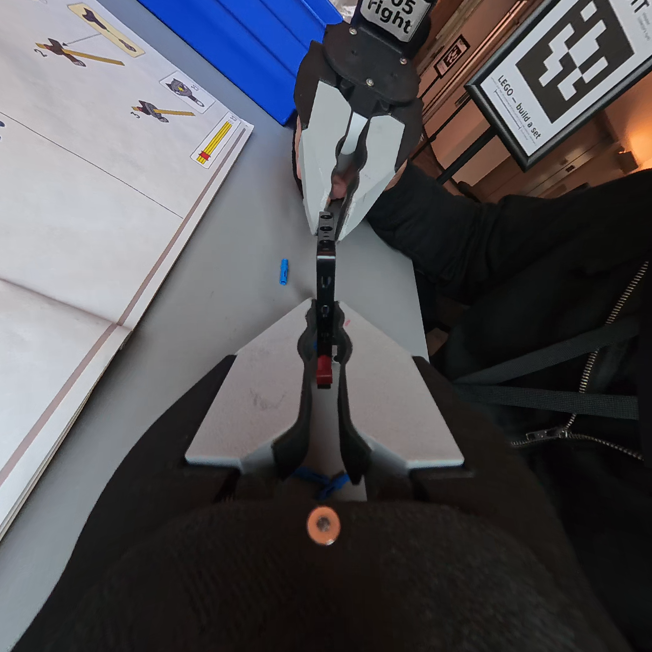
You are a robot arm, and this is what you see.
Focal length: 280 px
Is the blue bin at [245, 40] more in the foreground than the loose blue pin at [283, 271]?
no
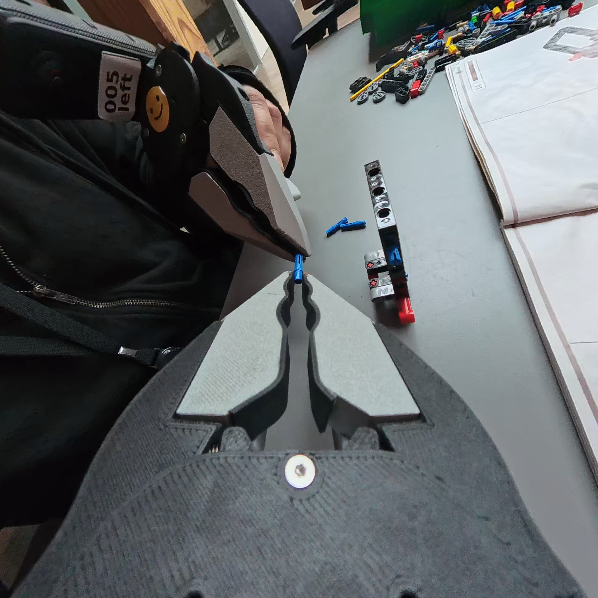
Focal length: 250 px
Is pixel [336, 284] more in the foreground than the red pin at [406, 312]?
no
